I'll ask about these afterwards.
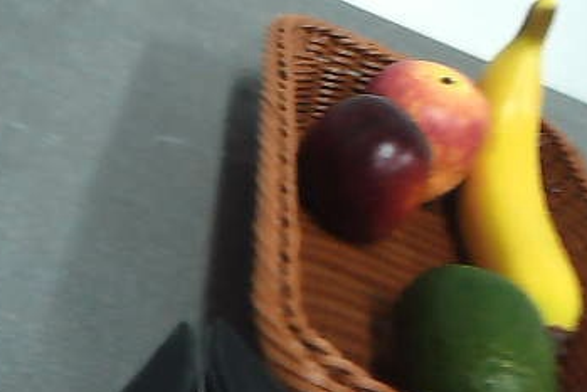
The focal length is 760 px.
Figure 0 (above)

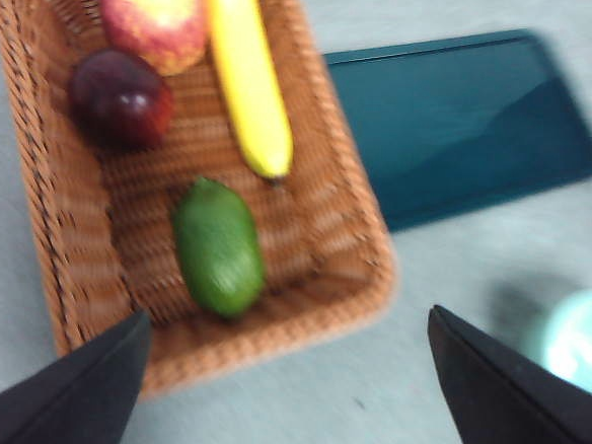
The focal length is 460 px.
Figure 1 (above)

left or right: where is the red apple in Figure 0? right
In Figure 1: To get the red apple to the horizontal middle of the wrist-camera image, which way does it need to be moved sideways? right
